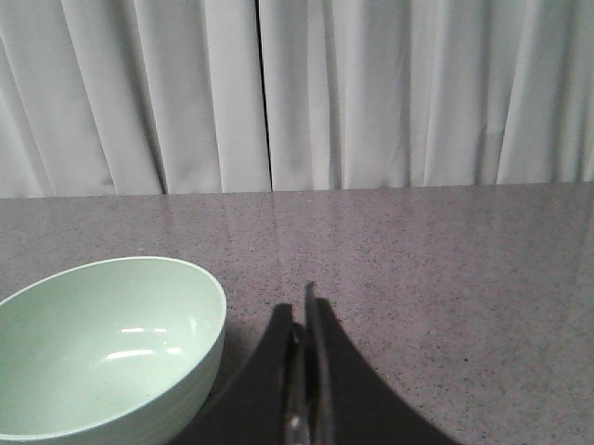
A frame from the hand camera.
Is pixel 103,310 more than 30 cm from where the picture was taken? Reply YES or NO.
YES.
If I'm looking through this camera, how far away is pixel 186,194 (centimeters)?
About 83.1 cm.
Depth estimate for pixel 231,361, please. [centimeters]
About 44.1 cm.
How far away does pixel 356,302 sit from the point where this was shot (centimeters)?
About 51.4 cm.
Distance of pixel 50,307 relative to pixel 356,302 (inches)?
About 12.1 in.
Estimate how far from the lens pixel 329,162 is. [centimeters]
About 79.2 cm.
